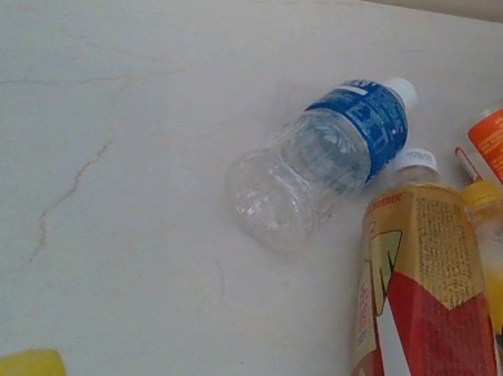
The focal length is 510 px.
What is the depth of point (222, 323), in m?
0.280
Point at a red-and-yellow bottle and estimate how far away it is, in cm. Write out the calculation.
Pixel: (421, 329)
Opposite edges: (357, 307), (488, 314)
Size in pixels = √((488 - 357)² + (314 - 307)²) = 131 px
Actual size ≈ 6.4 cm
Depth = focal length · actual size / size in pixels = 510 · 6.4 / 131 = 24.9 cm
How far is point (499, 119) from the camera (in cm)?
34.3
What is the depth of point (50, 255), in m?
0.282
